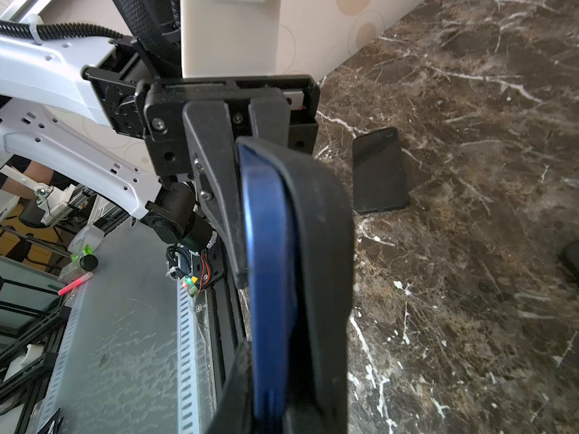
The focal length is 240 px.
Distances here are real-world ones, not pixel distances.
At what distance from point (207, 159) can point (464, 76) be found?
49.3 cm

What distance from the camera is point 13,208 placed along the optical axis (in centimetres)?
182.9

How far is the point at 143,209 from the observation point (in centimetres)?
35.8

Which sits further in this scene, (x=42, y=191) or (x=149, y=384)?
(x=42, y=191)

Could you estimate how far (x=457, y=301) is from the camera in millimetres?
274

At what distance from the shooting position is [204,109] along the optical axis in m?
0.112

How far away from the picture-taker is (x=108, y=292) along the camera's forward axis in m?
0.563

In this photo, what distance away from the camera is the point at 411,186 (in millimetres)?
363

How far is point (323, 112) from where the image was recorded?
0.549 metres

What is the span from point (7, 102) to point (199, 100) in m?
0.343

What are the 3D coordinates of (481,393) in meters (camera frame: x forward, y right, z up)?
(0.233, 0.169, -0.147)

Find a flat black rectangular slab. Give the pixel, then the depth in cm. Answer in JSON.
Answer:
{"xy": [378, 171], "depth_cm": 39.3}

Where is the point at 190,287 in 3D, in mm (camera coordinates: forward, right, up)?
(420, -176, -118)

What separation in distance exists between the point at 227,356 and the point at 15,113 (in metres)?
0.403

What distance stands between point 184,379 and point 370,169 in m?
0.419

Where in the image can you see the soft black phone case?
[319,244]

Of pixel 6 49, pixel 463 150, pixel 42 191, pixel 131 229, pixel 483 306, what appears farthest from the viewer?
pixel 42 191

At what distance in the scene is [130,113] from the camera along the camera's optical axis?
0.196 metres

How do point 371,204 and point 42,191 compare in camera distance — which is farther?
point 42,191
